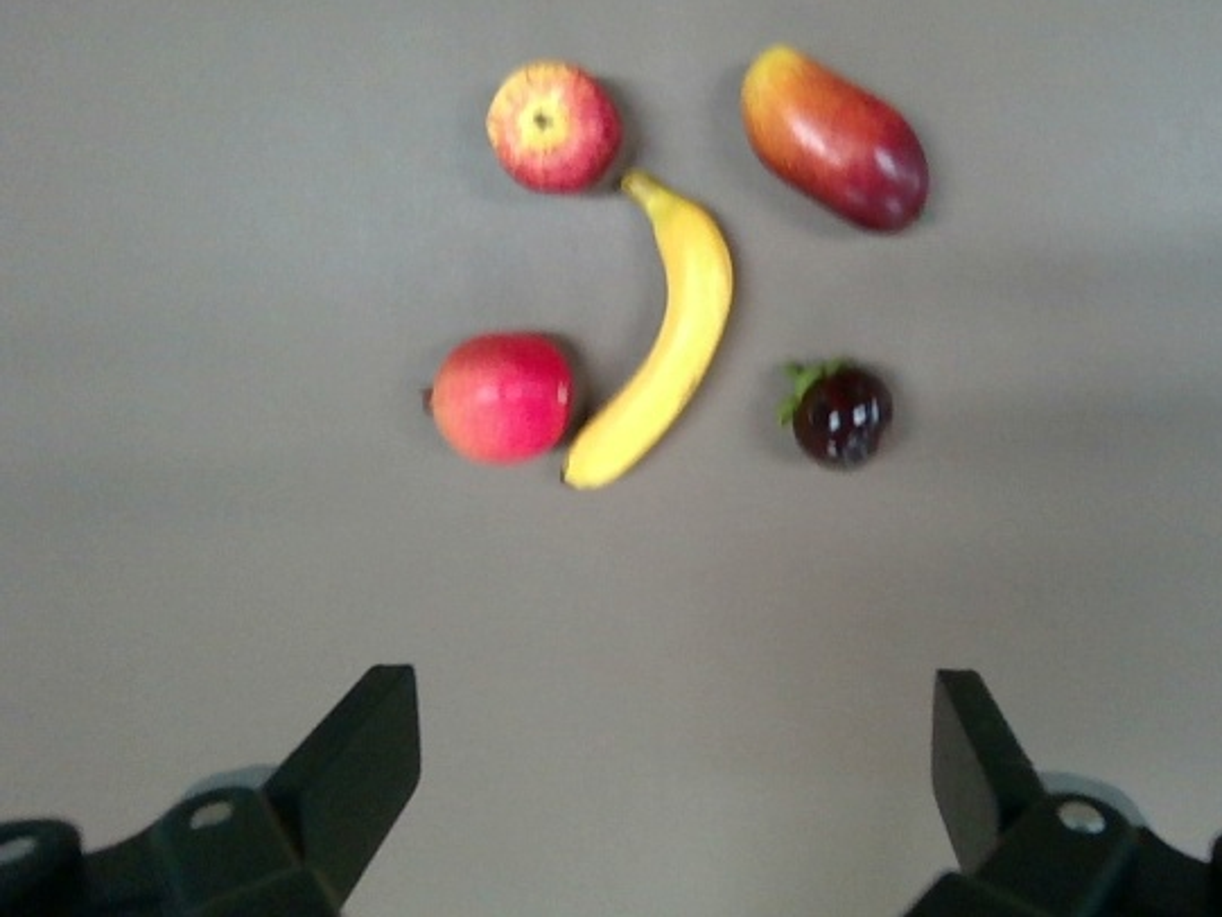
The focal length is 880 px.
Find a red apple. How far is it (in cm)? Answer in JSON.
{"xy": [500, 398], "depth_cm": 48.5}
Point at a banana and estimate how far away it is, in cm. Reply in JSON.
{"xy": [629, 425], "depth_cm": 51.4}
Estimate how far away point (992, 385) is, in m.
0.531
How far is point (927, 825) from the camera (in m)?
0.586
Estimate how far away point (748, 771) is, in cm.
58.6
